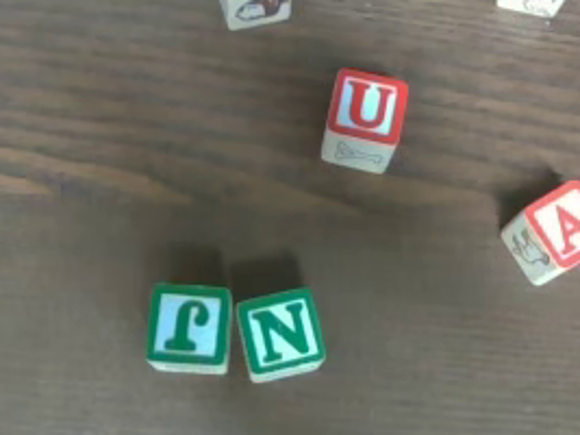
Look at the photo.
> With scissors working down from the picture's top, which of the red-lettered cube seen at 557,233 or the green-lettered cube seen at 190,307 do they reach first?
The red-lettered cube.
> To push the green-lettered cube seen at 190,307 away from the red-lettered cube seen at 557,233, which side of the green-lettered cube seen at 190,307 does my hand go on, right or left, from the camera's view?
Right.
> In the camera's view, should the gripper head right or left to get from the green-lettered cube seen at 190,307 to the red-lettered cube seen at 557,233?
Right.
